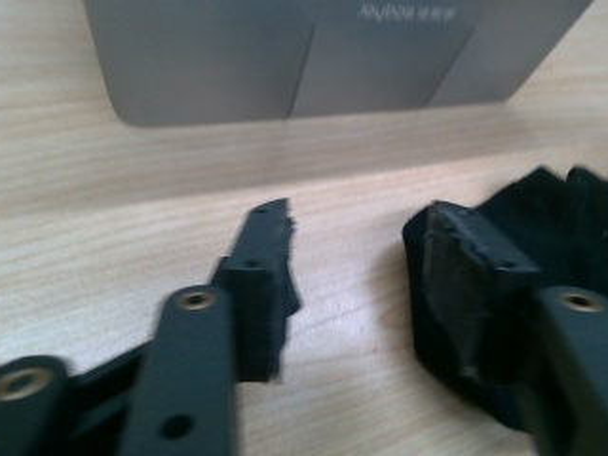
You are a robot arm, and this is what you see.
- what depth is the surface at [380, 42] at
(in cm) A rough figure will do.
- 16cm
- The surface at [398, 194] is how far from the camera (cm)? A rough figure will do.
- 18cm
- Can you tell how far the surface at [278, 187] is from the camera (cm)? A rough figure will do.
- 17cm
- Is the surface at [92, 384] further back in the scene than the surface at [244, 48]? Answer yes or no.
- No
